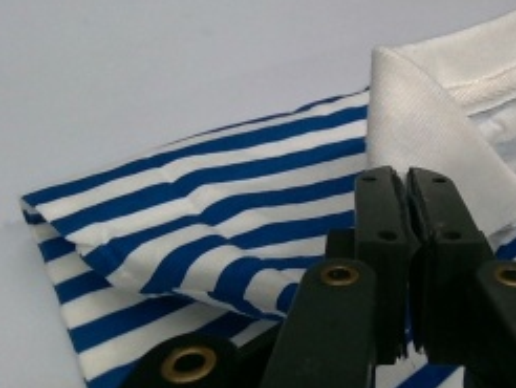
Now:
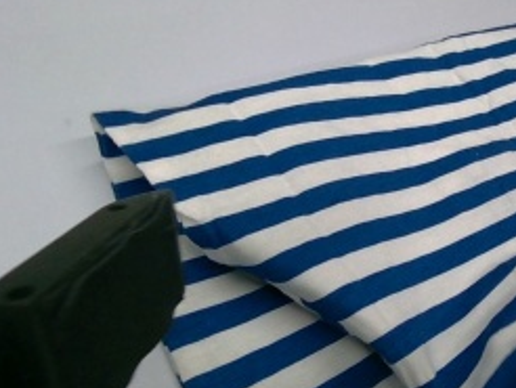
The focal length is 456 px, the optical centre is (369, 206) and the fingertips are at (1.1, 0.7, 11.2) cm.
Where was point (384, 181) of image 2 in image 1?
[300, 193]
